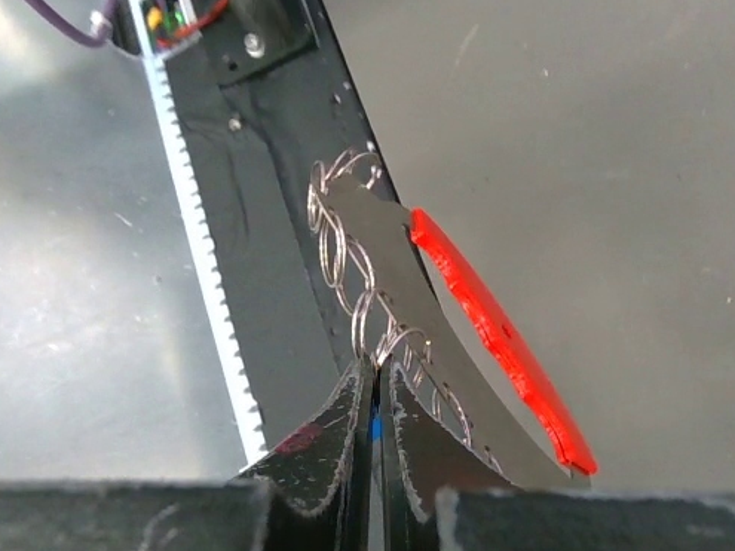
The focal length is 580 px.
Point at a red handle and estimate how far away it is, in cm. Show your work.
Location: (501, 337)
Edges: (414, 209), (590, 474)
Apparent size = sqrt((590 - 414)^2 + (474 - 209)^2) = 318 px
Real size ≈ 11.3 cm
Distance from the camera = focal length * real size / apparent size = 580 * 11.3 / 318 = 20.6 cm
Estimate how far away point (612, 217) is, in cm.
29.7
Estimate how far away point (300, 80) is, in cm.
36.1
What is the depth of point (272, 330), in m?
0.33
